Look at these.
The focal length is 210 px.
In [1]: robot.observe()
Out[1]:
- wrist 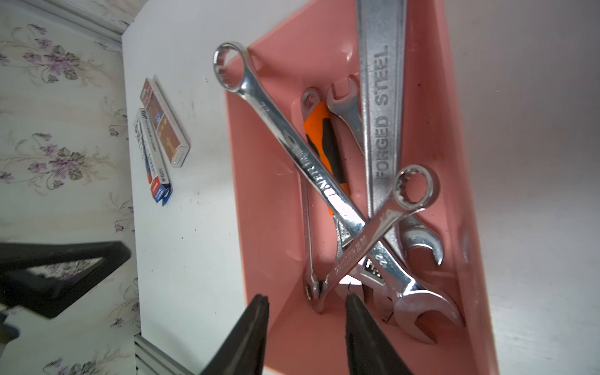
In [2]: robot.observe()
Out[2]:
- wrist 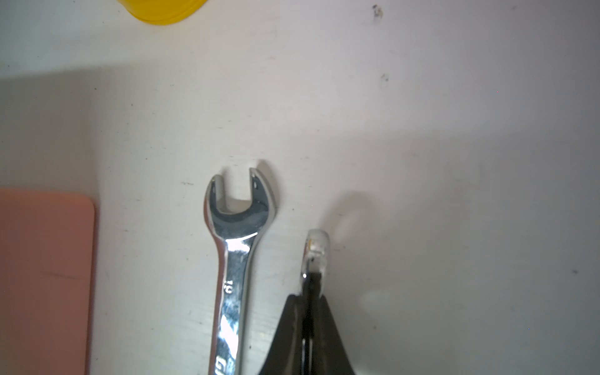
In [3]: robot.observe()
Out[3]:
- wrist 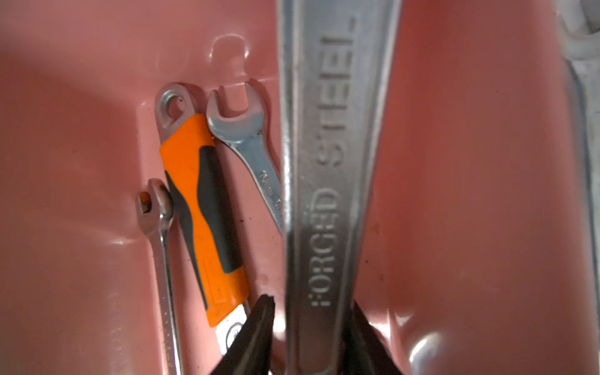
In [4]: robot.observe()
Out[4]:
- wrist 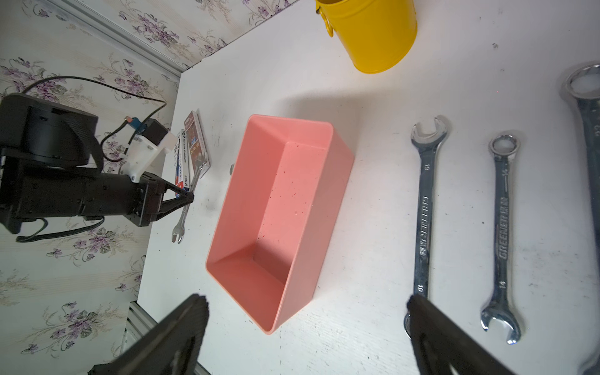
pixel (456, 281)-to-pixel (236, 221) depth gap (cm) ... 12.4
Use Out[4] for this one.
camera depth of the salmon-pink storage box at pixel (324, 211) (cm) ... 26.4
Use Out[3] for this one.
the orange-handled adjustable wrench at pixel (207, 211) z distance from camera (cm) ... 11.3
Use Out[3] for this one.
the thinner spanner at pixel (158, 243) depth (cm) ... 12.0
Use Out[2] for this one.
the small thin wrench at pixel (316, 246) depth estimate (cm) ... 9.7
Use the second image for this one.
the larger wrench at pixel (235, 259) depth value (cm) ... 10.4
